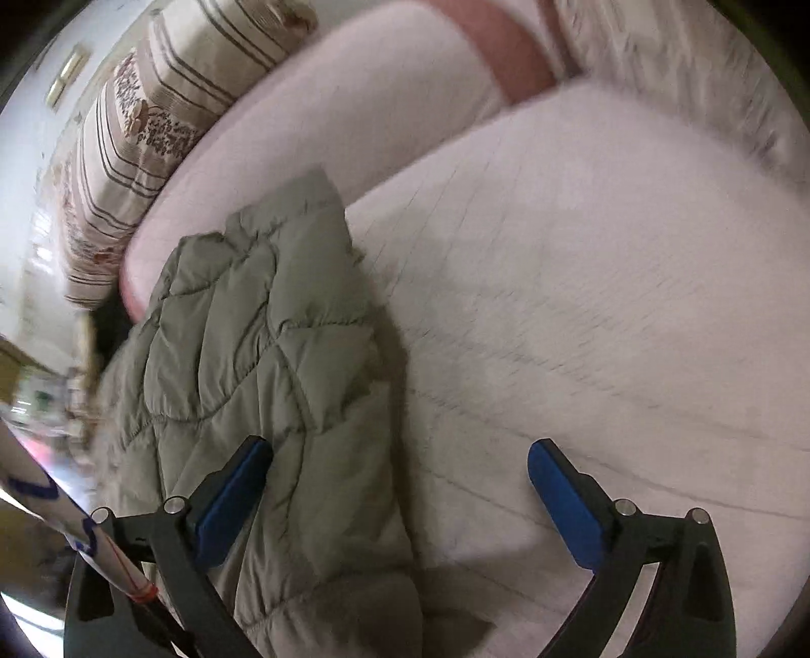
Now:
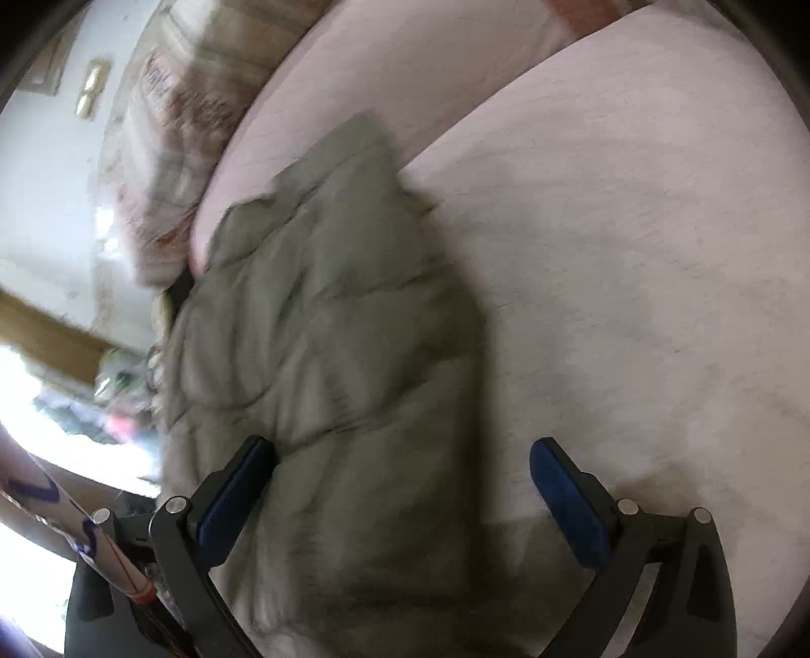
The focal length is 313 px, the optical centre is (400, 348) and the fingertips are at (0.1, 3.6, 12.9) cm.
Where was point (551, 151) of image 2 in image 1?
[466, 213]
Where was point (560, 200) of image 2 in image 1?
[469, 257]
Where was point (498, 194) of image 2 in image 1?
[418, 250]
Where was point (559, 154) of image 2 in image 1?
[473, 216]
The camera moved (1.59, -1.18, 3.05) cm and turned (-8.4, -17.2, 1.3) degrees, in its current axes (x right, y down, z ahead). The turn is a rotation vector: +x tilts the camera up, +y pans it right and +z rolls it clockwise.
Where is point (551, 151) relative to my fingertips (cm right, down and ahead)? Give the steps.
Same point in image 1: (466, 213)
Lens distortion: too large to triangulate
Depth by eye ≈ 15.3 cm
Right of the camera ≈ 9.6 cm
Down from the camera ≈ -12.6 cm
From the fingertips = (right, down, depth) - fingertips = (9.6, -12.6, 15.3) - (0.1, 3.6, 12.9) = (9.5, -16.2, 2.4) cm
Between the fingers? no
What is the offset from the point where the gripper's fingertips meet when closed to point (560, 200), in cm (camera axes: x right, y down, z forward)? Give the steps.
Same point in image 1: (469, 257)
Lens distortion: too large to triangulate
Depth by eye ≈ 13.8 cm
Right of the camera ≈ 8.6 cm
Down from the camera ≈ -8.0 cm
From the fingertips = (right, down, depth) - fingertips = (8.6, -8.0, 13.8) - (0.1, 3.6, 12.9) = (8.5, -11.6, 0.9) cm
Between the fingers? no
